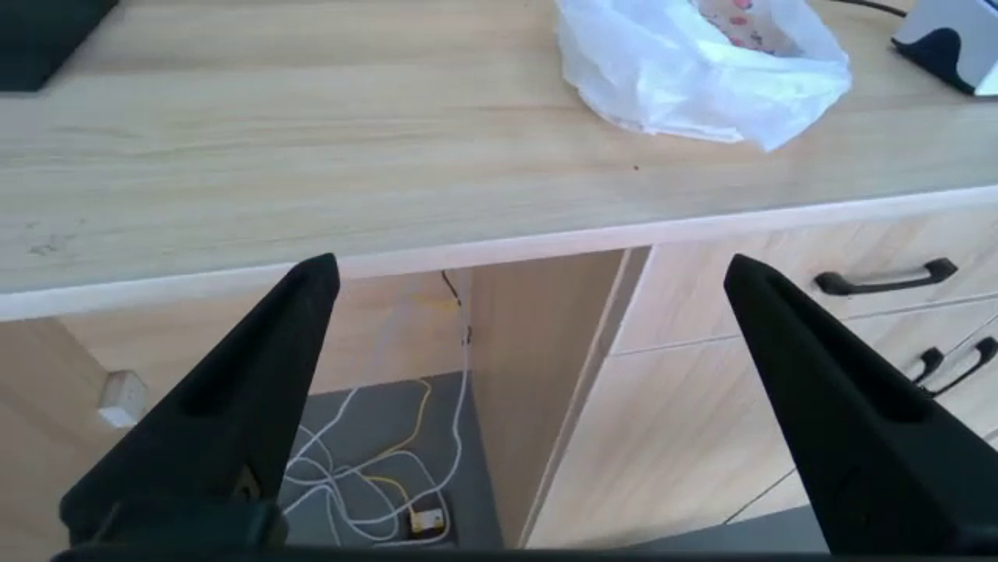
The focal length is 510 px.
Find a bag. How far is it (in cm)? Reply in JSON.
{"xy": [722, 71], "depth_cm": 29.1}
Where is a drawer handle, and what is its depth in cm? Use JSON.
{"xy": [836, 286], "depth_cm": 39.6}
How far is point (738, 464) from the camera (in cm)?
74.3
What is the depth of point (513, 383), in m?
0.77
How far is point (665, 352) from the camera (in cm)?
43.3
